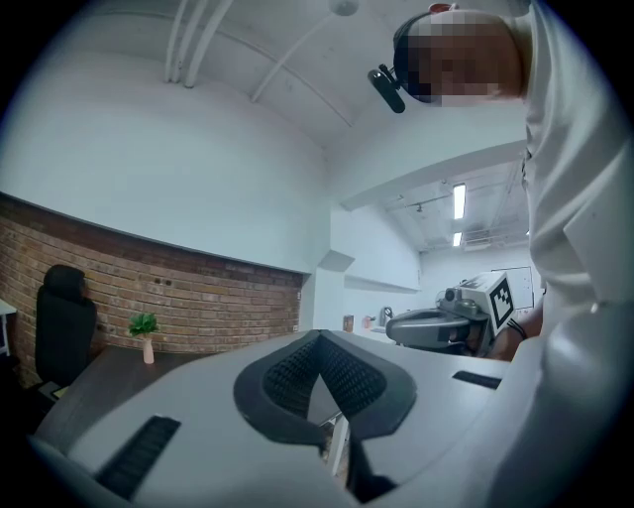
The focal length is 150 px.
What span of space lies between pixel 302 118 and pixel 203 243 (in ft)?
5.839

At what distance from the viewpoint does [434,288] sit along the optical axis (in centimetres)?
462.8

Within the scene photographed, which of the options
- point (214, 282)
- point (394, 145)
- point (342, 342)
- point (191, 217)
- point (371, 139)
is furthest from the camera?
point (371, 139)

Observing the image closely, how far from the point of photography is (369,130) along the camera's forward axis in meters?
1.323

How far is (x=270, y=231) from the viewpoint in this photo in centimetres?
114.0

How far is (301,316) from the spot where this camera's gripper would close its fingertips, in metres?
1.350

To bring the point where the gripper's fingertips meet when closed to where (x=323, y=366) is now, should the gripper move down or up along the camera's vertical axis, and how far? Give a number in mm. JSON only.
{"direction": "down", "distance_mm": 29}

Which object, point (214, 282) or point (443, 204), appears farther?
point (443, 204)

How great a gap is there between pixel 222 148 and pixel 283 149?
638 mm

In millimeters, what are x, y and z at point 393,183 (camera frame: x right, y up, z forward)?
(652, 608, 1119)

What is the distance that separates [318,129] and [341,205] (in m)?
1.116

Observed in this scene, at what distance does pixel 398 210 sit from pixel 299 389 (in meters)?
3.801

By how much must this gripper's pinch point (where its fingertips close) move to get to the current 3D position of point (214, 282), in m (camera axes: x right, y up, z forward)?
(-0.723, -0.141, 0.804)

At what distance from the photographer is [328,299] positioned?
1.383 meters

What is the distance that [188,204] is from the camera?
2.419ft

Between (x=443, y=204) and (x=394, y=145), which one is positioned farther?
(x=443, y=204)

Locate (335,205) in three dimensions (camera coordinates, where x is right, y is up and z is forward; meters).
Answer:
(0.180, 0.481, 1.428)

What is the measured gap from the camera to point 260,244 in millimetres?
1061

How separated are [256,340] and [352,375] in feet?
4.102

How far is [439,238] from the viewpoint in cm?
424.8

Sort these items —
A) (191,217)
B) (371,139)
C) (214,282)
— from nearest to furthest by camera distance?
1. (191,217)
2. (214,282)
3. (371,139)

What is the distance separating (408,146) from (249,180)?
1.344 meters

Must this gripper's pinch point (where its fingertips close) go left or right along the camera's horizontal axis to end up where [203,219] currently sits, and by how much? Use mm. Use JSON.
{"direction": "left", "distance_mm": 727}

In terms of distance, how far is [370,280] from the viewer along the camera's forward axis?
2.173 metres

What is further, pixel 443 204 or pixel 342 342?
pixel 443 204

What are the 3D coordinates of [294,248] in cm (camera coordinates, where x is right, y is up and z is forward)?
(-19.3, 5.1, 127.6)

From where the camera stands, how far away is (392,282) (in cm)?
276.8
